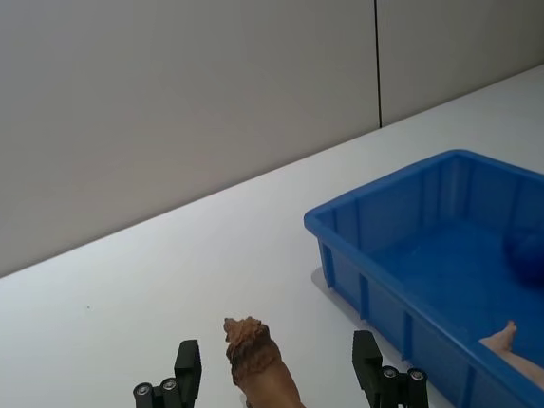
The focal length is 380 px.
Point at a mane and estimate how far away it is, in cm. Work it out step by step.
Location: (251, 343)
Edges: (228, 360), (270, 336)
Apparent size = √((270 − 228)² + (360 − 336)²) = 48 px
Physical size ≈ 2.6 cm
Distance = focal length × physical size ÷ apparent size = 380 × 2.6 ÷ 48 = 20.6 cm
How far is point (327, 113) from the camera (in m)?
0.571
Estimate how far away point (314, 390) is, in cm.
24.8
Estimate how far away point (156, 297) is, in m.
0.360
